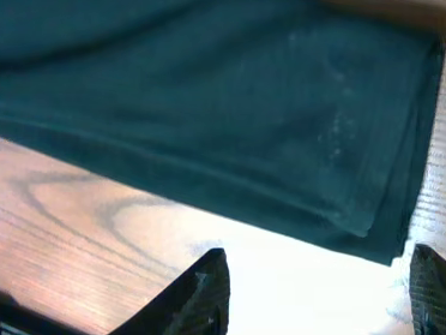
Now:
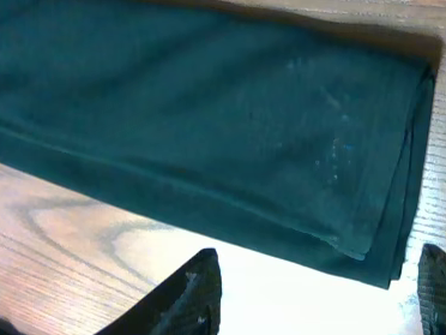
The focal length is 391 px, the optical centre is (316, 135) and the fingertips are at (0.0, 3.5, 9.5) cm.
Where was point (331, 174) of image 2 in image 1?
[333, 149]
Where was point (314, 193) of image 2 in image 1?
[316, 169]
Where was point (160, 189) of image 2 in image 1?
[158, 165]
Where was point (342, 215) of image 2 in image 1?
[344, 191]
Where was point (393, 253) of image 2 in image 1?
[397, 231]
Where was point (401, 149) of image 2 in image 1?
[406, 125]
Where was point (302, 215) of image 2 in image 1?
[304, 191]
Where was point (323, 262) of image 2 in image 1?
[324, 238]
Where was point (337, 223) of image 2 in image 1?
[339, 200]
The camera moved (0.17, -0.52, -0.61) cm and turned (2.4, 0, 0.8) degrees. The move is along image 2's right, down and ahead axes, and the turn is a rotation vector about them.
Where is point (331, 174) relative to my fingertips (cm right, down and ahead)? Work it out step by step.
In image 1: (333, 149)
Lens distortion: small
Corrected for the turn = (333, 149) rotated by (-2.4, 0, -0.8) degrees = (333, 165)
Parallax in y = 165 − 174 = -9 px, too small to triangulate
Depth by eye ≈ 24.4 cm
Right of the camera = (x − centre x) × depth ÷ focal length = (331 − 316) × 24.4 ÷ 391 = 0.9 cm
Down from the camera = (y − centre y) × depth ÷ focal length = (174 − 135) × 24.4 ÷ 391 = 2.4 cm
From the fingertips = (right, down, depth) − fingertips = (0.9, 2.4, 24.4) − (0.0, 3.5, 9.5) = (0.9, -1.1, 14.9) cm
Between the fingers? no
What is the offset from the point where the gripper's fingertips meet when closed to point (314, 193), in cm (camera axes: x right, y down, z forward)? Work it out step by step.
In image 1: (316, 169)
Lens distortion: small
Corrected for the turn = (316, 169) rotated by (-2.4, 0, -0.8) degrees = (317, 186)
Parallax in y = 186 − 193 = -7 px, too small to triangulate
Depth by eye ≈ 25.2 cm
Right of the camera = (x − centre x) × depth ÷ focal length = (314 − 316) × 25.2 ÷ 391 = -0.1 cm
Down from the camera = (y − centre y) × depth ÷ focal length = (193 − 135) × 25.2 ÷ 391 = 3.7 cm
From the fingertips = (right, down, depth) − fingertips = (-0.1, 3.7, 25.2) − (0.0, 3.5, 9.5) = (-0.1, 0.2, 15.7) cm
Between the fingers? no
